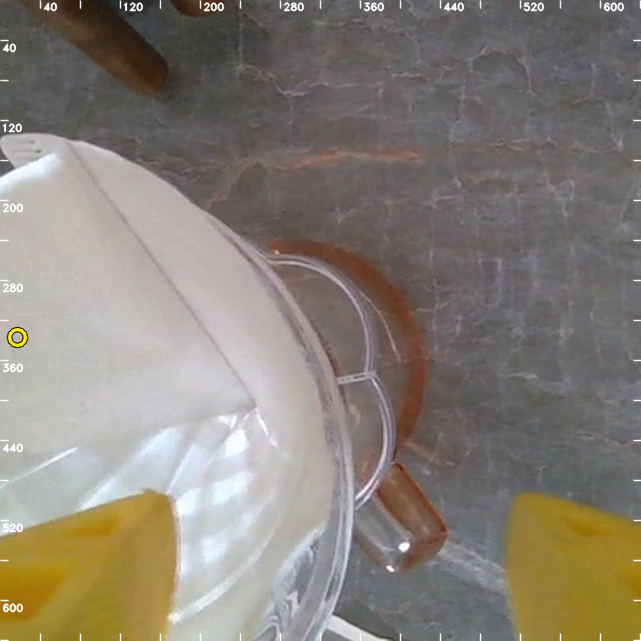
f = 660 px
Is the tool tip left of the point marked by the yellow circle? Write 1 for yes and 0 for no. 0
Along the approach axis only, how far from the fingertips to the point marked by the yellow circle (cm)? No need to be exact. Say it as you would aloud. Three centimetres.
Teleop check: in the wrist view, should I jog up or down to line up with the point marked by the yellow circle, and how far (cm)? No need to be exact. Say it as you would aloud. One centimetre up.
